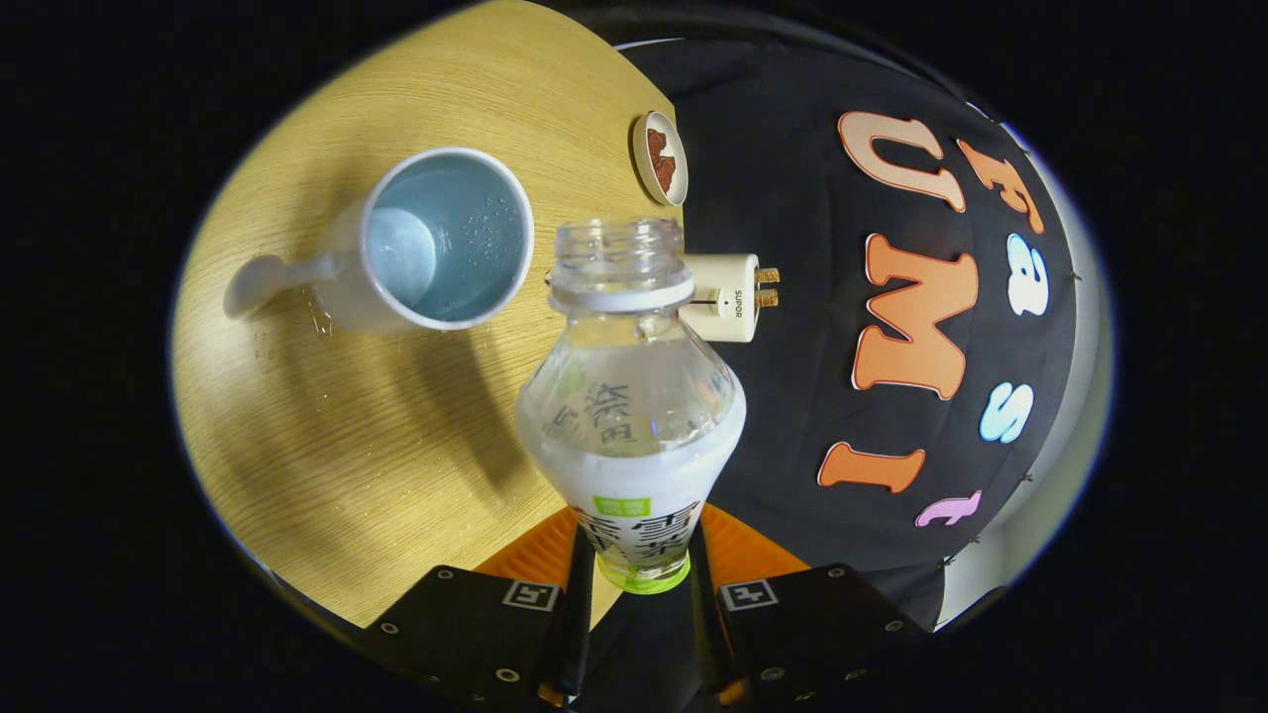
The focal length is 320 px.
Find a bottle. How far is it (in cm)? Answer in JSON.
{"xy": [631, 409], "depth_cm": 6.6}
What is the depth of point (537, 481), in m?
0.305
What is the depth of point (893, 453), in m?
0.563
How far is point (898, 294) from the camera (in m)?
0.480
